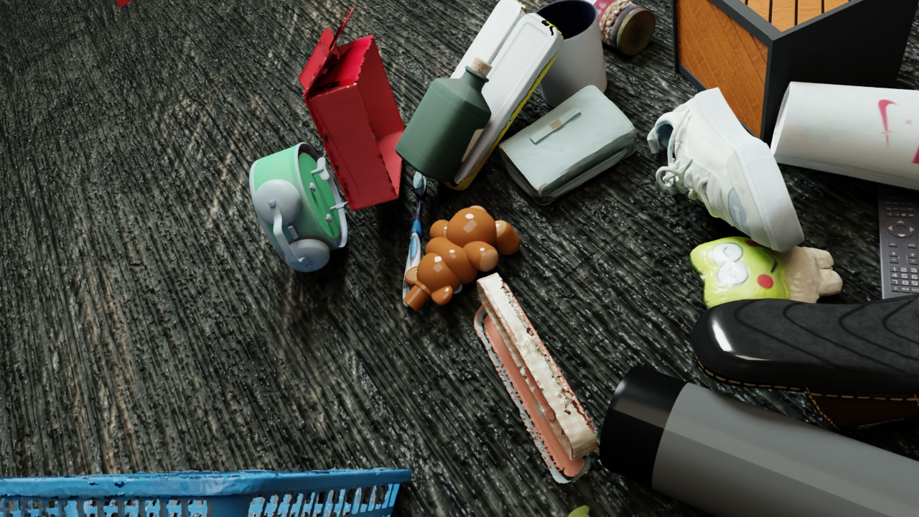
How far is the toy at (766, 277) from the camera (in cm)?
55.8
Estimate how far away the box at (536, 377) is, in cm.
55.6
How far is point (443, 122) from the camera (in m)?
0.677
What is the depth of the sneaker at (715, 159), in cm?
60.2
